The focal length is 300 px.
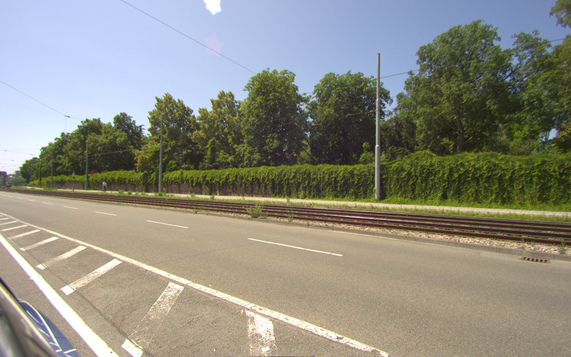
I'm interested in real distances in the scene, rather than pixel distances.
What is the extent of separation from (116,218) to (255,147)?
20.9 m

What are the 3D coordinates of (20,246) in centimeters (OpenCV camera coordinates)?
(-624, 161, 710)

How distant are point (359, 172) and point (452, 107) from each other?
8525 millimetres

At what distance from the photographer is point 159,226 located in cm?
1061

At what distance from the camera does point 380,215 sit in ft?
49.6

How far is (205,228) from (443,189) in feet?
50.3

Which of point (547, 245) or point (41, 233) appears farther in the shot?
point (41, 233)

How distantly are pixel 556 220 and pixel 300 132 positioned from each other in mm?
23428

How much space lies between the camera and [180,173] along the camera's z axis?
38.6 m

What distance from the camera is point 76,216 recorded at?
14.2 meters

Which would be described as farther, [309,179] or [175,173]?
[175,173]

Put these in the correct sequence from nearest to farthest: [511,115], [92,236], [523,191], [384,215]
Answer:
1. [92,236]
2. [384,215]
3. [523,191]
4. [511,115]

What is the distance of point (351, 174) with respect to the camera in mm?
22727

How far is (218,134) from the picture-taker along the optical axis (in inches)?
1732

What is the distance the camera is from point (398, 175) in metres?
20.4

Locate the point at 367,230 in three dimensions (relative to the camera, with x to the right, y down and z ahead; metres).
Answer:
(2.76, 1.64, 9.51)

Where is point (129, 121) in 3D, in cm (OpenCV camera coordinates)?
(-3690, -1332, 7242)

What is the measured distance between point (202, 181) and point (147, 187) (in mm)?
14579

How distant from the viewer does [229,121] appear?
4383 cm

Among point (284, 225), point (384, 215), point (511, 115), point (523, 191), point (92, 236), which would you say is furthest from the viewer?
point (511, 115)

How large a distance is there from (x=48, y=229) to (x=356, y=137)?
27.7 m

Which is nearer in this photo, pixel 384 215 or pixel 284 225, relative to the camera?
pixel 284 225

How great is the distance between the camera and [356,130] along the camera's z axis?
119 feet
